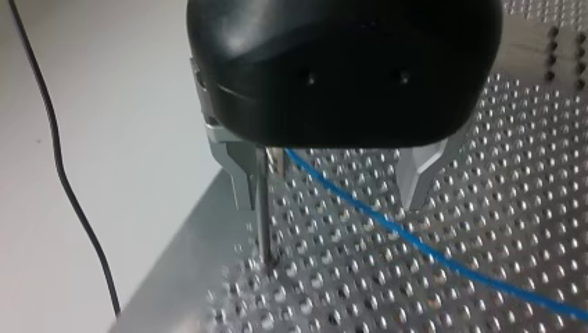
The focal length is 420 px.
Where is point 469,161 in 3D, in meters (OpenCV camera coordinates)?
(0.152, -0.016, 0.378)

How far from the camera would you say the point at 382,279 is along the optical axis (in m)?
0.306

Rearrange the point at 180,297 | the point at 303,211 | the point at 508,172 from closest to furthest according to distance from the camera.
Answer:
the point at 180,297 → the point at 303,211 → the point at 508,172

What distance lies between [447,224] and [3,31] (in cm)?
126.4

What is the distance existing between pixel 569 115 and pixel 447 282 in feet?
0.779

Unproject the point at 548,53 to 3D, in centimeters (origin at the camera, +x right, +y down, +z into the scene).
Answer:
(28.2, -14.3, 47.7)

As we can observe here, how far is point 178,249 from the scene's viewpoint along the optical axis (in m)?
0.314

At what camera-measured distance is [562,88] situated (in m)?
0.442

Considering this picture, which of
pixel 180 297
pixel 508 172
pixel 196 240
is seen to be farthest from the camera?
pixel 508 172

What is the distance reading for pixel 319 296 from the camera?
29.5 centimetres

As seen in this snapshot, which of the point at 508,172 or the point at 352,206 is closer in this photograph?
the point at 352,206

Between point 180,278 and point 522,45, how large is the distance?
448mm

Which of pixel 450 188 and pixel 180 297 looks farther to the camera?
pixel 450 188

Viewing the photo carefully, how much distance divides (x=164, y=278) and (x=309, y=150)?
16.2 centimetres

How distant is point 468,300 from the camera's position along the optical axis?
29.7cm

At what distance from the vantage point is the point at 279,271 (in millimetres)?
305

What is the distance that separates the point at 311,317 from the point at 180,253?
106 millimetres

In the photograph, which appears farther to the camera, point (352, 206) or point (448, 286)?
point (352, 206)

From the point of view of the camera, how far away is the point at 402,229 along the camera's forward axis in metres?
0.328

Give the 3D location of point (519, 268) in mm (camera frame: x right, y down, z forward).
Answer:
(163, 66, 313)

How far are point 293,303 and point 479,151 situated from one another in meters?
0.220

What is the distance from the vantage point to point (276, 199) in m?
0.344

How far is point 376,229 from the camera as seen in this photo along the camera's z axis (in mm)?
329
